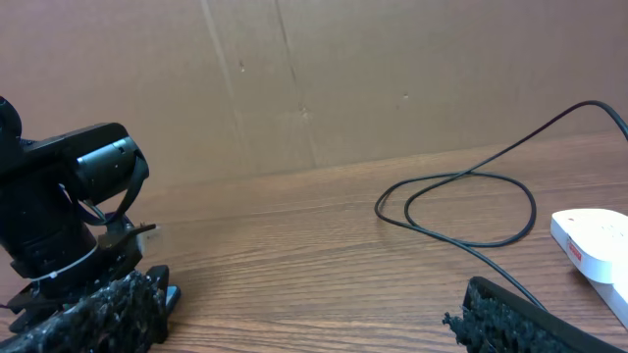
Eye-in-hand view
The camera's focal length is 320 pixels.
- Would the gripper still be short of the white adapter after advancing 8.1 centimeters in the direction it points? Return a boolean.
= true
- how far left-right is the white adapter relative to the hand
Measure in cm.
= 25.5 right
